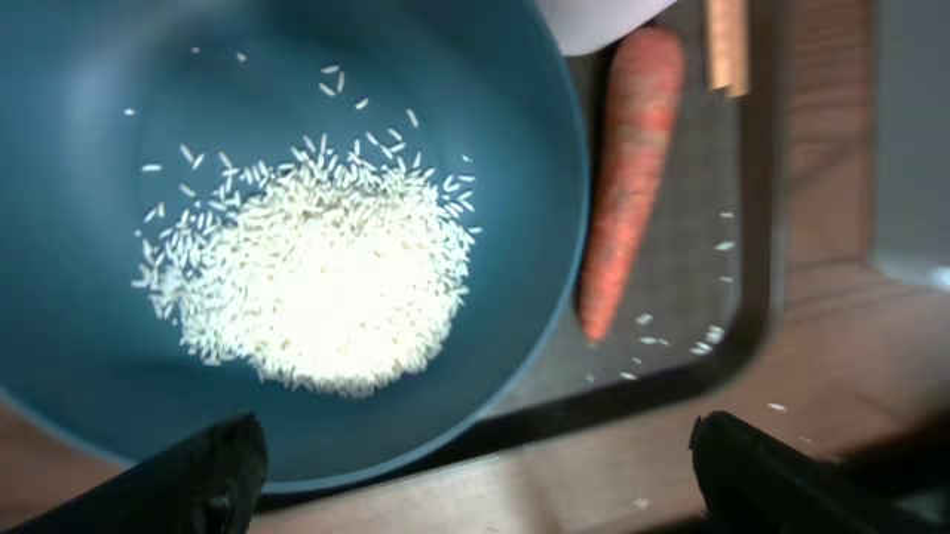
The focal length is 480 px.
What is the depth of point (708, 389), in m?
0.245
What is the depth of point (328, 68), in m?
0.177
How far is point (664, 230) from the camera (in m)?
0.224
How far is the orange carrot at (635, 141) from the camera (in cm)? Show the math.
Actual size ≈ 13.0 cm
Edge pixels: (603, 337), (654, 28)
Size in the image = √((654 - 603)² + (337 - 28)²) = 313 px
Distance = focal length × actual size / size in the image = 480 × 13.0 / 313 = 19.9 cm
